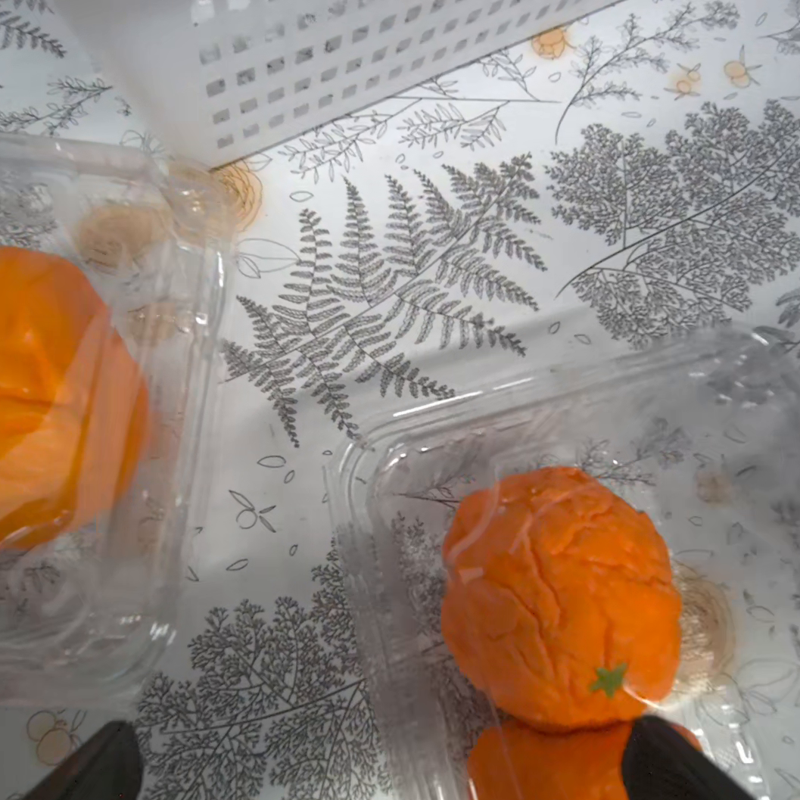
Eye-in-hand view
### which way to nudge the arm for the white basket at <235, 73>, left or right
left

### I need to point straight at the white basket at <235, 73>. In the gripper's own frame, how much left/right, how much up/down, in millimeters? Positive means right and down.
[-44, -115]

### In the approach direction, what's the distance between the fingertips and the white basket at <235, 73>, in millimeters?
130

